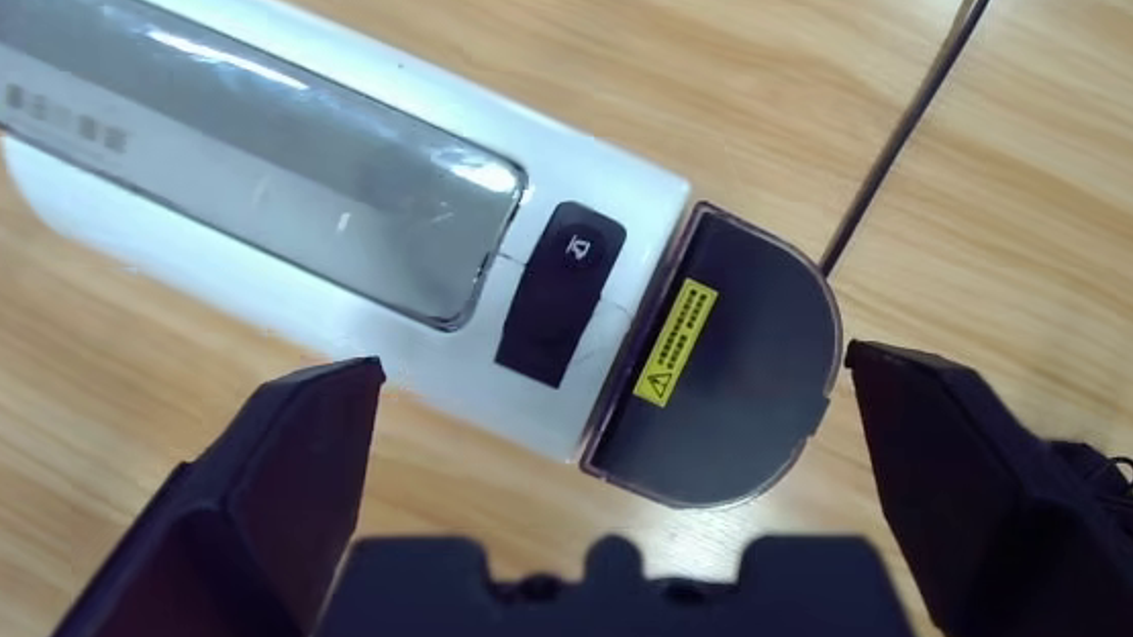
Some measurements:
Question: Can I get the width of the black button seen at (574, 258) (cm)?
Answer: About 2.0 cm across.

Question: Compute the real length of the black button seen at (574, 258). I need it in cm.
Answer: It comes to about 4.7 cm.

